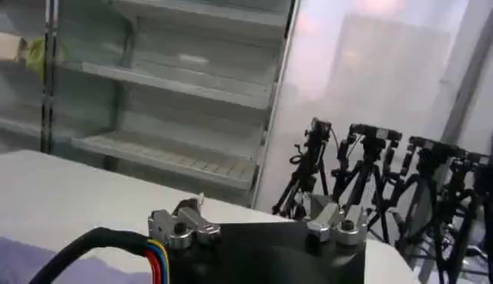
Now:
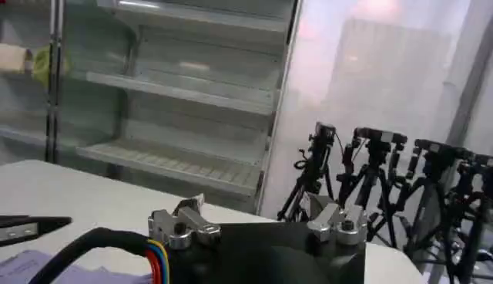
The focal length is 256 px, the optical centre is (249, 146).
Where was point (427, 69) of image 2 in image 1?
[424, 66]
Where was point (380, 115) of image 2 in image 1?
[376, 112]
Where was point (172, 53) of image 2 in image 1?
[170, 45]
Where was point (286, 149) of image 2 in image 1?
[282, 144]
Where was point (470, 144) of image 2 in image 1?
[463, 142]
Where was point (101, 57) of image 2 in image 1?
[97, 48]
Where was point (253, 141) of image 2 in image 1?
[248, 135]
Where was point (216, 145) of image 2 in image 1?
[213, 139]
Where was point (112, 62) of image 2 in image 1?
[108, 53]
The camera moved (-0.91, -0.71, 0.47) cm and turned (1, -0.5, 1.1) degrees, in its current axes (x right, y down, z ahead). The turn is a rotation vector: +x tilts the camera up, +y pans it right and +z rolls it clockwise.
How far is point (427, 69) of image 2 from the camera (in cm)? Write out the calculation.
Match in image 1: (424, 66)
Lens distortion: small
With the camera's turn undone = (424, 66) rotated by (-1, 0.5, -1.1) degrees = (425, 67)
Parallax in x = 425 - 427 = -2 px, too small to triangulate
Depth by eye ≈ 148.0 cm
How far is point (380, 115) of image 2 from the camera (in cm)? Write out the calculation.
Match in image 1: (376, 112)
Lens distortion: small
With the camera's turn undone = (376, 112) rotated by (-1, 0.5, -1.1) degrees = (378, 114)
Parallax in x = 378 - 380 = -2 px, too small to triangulate
Depth by eye ≈ 153.5 cm
